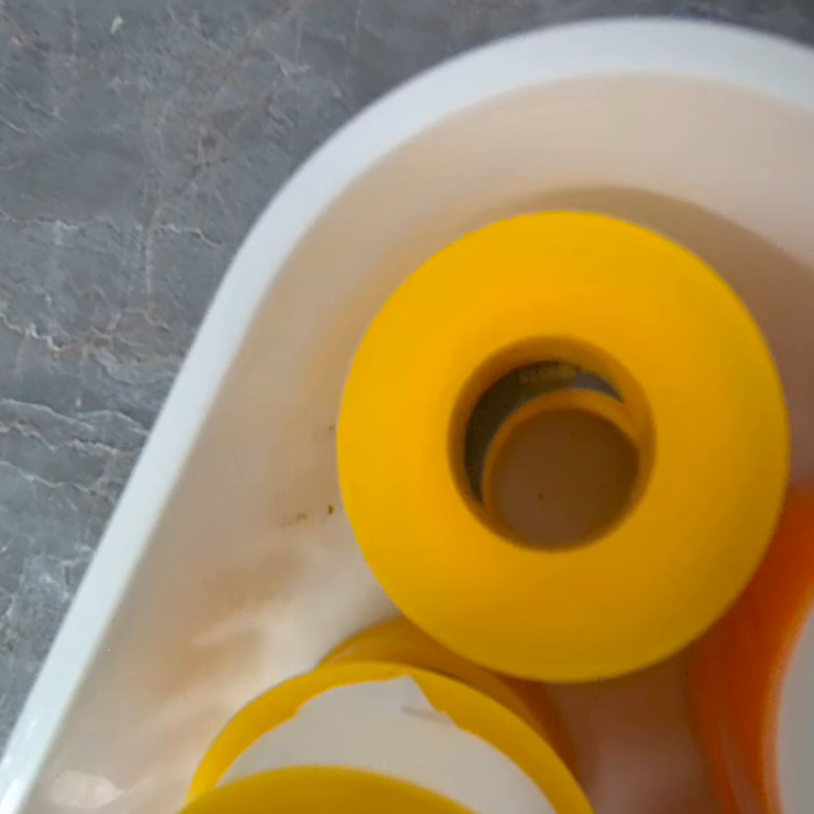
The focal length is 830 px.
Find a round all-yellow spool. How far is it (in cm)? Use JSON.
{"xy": [590, 543], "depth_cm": 10.8}
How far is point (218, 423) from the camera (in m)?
0.102
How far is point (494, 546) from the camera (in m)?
0.110
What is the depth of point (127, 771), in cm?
12.5
